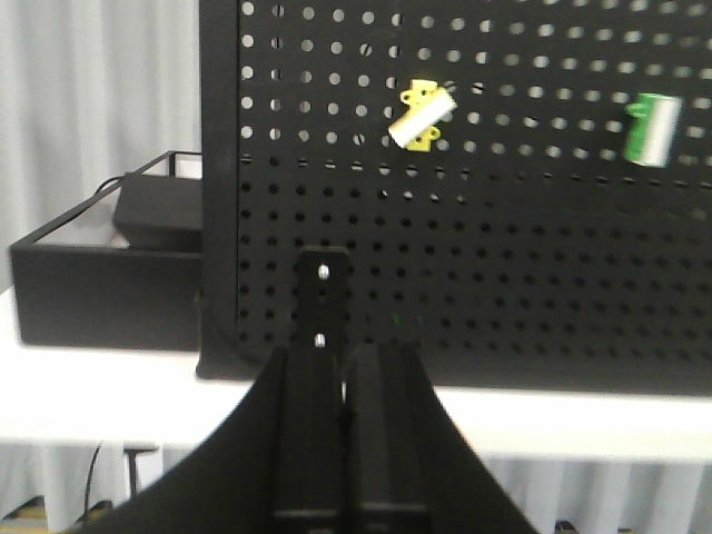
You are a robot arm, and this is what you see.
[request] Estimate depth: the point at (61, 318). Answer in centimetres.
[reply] 37.1 centimeters
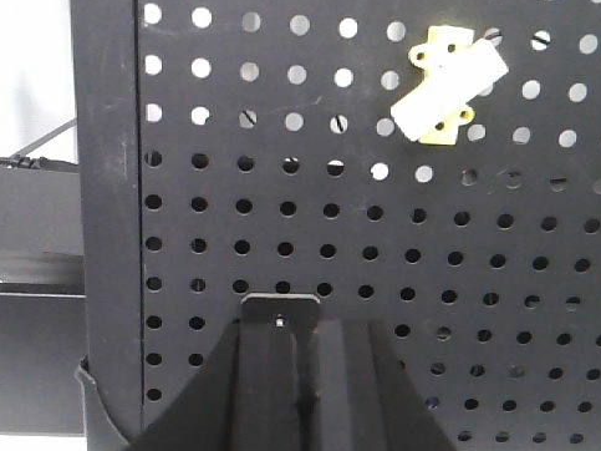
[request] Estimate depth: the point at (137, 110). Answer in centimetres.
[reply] 20.3 centimeters
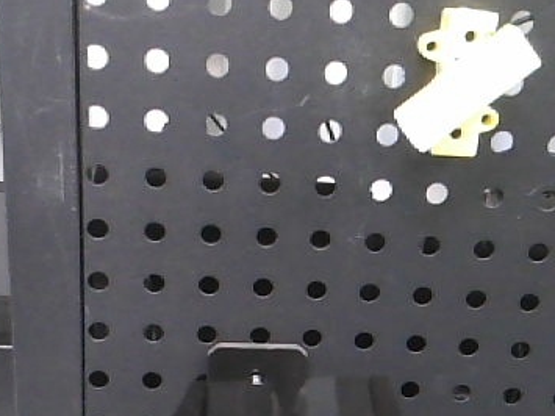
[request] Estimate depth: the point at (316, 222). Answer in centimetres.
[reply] 21.8 centimeters
